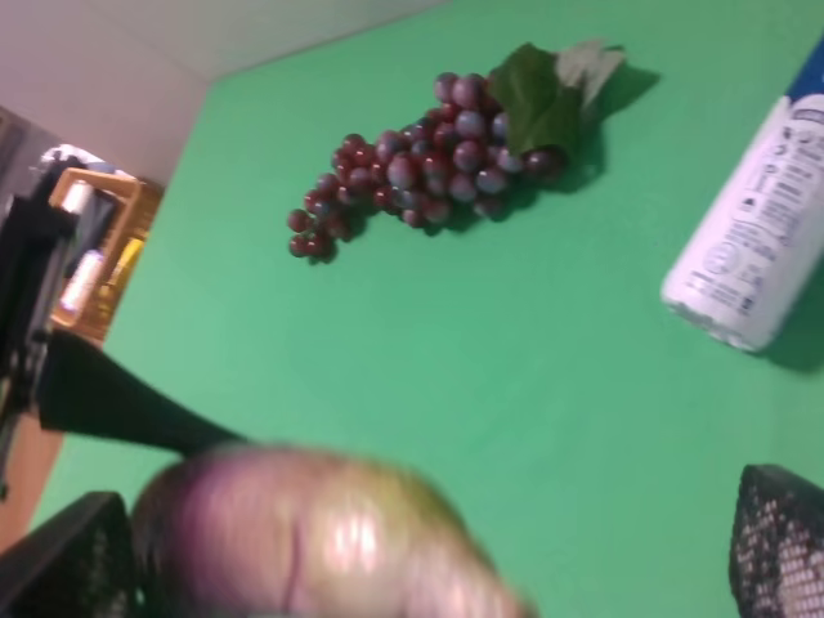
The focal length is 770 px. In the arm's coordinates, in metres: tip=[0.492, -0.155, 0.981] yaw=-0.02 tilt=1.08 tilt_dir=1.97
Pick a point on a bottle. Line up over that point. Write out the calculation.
Bottle: pixel (739, 276)
Where the gripper would land: below the image
Gap right in the image: about 0.014 m
Gap up in the image: about 0.141 m
Image right, in the arm's axes = (cos(yaw), sin(yaw)) = (cos(-0.02), sin(-0.02)) = (1.000, -0.020)
Image up, in the arm's axes = (-sin(yaw), cos(yaw)) = (0.020, 1.000)
Move = gap right * image right + gap up * image up = 0.014 * (1.000, -0.020) + 0.141 * (0.020, 1.000) = (0.017, 0.141) m
New position = tip + move = (0.492, -0.155) + (0.017, 0.141) = (0.509, -0.014) m
Distance to move = sqrt(0.017^2 + 0.141^2) = 0.142 m
Lined up before moving (within 0.02 m)? 0.142 >= 0.02, so no
